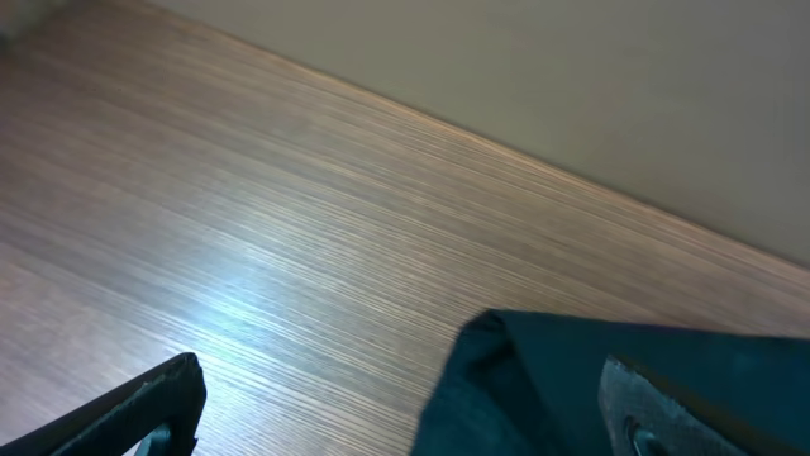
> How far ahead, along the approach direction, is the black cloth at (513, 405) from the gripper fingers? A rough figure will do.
About 9 cm.
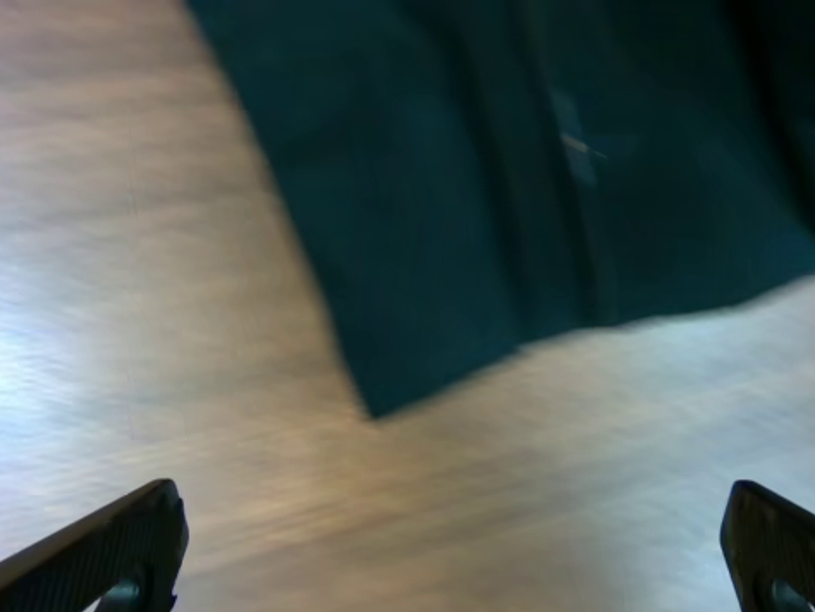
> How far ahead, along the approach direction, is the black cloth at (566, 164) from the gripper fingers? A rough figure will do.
About 10 cm.
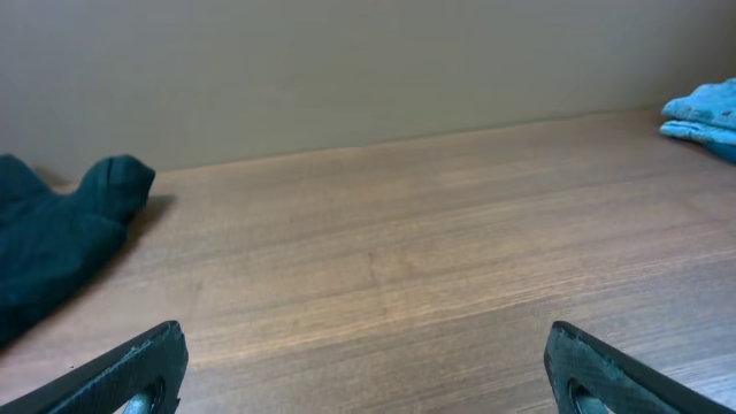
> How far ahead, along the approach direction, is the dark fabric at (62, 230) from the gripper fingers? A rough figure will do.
About 25 cm.
